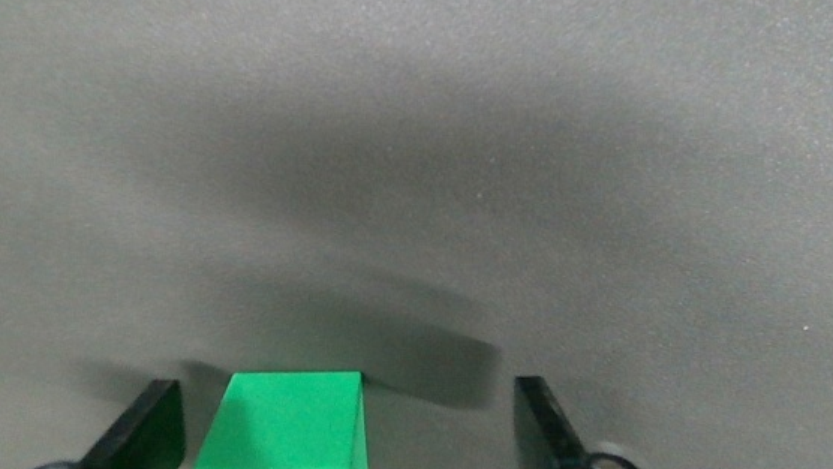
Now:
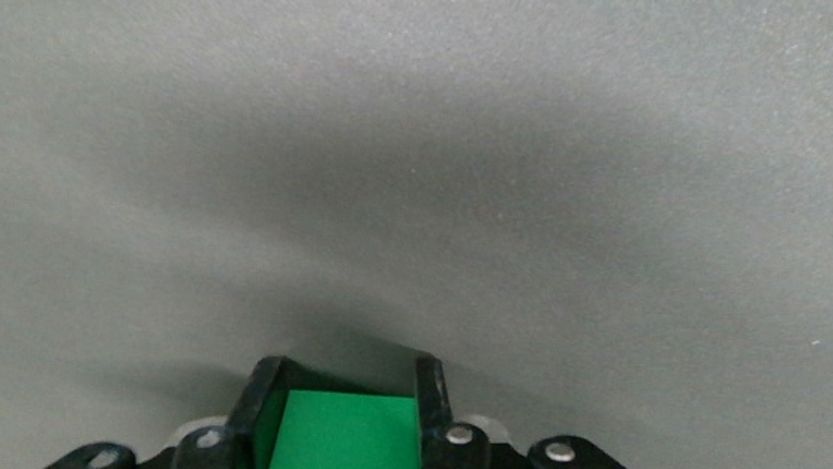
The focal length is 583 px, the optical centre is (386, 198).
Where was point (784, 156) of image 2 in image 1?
[774, 134]
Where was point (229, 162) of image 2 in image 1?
[202, 140]
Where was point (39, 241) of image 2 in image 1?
[11, 222]
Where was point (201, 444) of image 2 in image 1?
on the gripper
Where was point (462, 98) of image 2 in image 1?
[439, 73]
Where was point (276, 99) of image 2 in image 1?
[248, 75]
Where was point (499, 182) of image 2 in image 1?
[478, 160]
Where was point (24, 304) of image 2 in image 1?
out of view
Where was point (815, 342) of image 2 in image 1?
[806, 327]
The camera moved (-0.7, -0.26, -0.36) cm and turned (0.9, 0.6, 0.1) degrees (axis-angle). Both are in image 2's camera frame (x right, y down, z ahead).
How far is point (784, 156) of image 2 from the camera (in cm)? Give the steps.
Same point in image 1: (774, 134)
Lens distortion: small
Corrected for the turn = (774, 134) rotated by (-0.9, -0.6, -0.1) degrees = (765, 143)
Parallax in x = 765 - 784 = -19 px
Pixels from centre = 765 - 386 = 379 px
Depth = (focal length · move right - pixels from centre · move ahead) / parallax = (583 · (-0.7) - 379 · (-0.36)) / (-19) = (-408.1 - (-136.44)) / (-19) = -271.66 / (-19) = 14.3 cm
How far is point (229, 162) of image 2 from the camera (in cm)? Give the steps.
Same point in image 1: (202, 140)
Lens distortion: small
Corrected for the turn = (202, 140) rotated by (-0.9, -0.6, -0.1) degrees = (195, 149)
Parallax in x = 195 - 229 = -34 px
Pixels from centre = 195 - 386 = -191 px
Depth = (focal length · move right - pixels from centre · move ahead) / parallax = (583 · (-0.7) - (-191) · (-0.36)) / (-34) = (-408.1 - 68.76) / (-34) = -476.86 / (-34) = 14.0 cm
